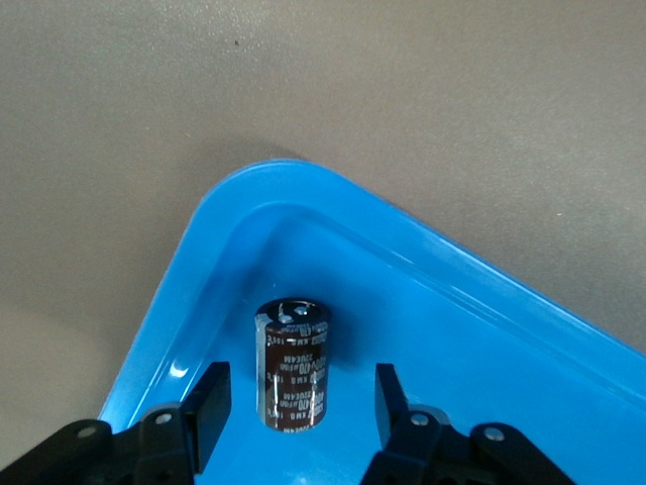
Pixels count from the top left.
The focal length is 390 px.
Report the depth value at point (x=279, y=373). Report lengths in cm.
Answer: 15 cm
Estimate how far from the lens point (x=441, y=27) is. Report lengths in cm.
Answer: 14 cm
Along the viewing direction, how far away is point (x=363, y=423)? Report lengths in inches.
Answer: 7 in
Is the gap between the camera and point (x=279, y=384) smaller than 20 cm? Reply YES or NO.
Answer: YES
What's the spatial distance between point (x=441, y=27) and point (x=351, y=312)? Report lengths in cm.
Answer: 11 cm
